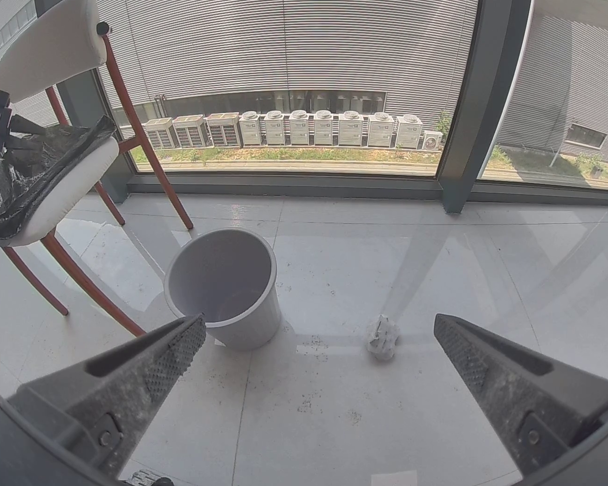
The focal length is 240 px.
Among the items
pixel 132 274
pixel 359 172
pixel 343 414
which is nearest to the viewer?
pixel 343 414

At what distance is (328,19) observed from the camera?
383mm

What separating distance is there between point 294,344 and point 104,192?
63.4cm

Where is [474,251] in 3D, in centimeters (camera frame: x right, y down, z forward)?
(43.1, 3.6, 53.5)

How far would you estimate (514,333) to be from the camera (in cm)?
39.2

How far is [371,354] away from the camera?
41.8 centimetres

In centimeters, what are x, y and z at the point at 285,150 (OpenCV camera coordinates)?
(-5.6, -26.4, 66.6)

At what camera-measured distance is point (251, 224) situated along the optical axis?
0.647m

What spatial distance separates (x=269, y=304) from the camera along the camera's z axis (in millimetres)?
341

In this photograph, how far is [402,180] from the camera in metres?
0.671

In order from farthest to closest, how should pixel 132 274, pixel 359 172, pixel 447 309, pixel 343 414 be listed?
pixel 359 172 > pixel 132 274 > pixel 447 309 > pixel 343 414

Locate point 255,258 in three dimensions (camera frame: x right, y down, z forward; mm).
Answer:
(-81, 27, 406)

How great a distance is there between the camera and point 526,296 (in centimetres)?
43.5

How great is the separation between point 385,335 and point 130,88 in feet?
2.935

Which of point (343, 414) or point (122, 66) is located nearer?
point (343, 414)

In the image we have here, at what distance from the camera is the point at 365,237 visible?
0.594m

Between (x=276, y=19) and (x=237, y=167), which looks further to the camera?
(x=237, y=167)

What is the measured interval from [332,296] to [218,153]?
535mm

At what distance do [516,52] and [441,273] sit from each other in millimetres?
508

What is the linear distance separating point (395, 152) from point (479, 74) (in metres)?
0.309

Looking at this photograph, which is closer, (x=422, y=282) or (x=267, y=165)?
(x=422, y=282)

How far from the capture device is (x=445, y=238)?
573 mm

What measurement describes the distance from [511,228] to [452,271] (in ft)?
0.954
